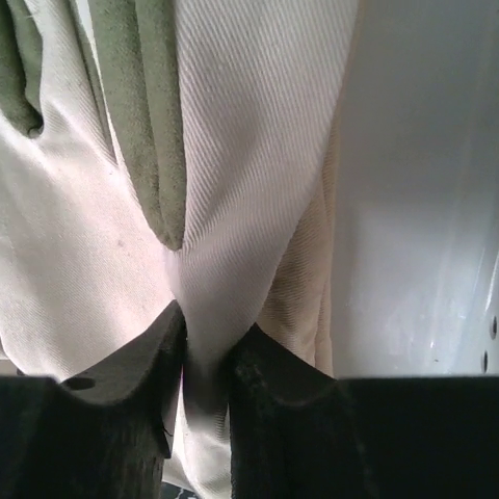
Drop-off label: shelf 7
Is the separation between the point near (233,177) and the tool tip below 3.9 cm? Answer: no
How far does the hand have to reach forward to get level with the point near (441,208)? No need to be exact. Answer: Moving straight along its axis, the tool tip reaches the level of the point near (441,208) after 2 cm.
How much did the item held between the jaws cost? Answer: I can't tell its price from the photo.
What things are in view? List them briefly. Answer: Cream and green fabric, dark gripper jaws, pale smooth surface.
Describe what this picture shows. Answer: Two dark gripper jaws are pinching a fold of cream fabric with olive green parts, beside a pale, smooth surface.
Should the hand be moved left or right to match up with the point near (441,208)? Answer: With respect to the fingers, the point near (441,208) is located on the right.
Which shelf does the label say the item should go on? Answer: The label says it should go on shelf 7.
